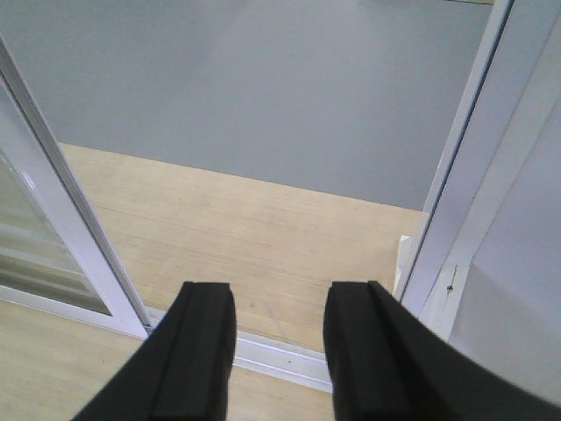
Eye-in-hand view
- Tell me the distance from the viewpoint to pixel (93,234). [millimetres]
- About 787 millimetres
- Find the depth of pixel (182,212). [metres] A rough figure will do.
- About 1.38 metres
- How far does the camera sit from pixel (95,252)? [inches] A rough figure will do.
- About 33 inches
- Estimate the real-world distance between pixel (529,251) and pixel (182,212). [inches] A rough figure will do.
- About 41 inches
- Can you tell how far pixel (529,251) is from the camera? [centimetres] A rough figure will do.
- About 52 centimetres
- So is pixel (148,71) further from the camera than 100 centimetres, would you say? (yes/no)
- Yes
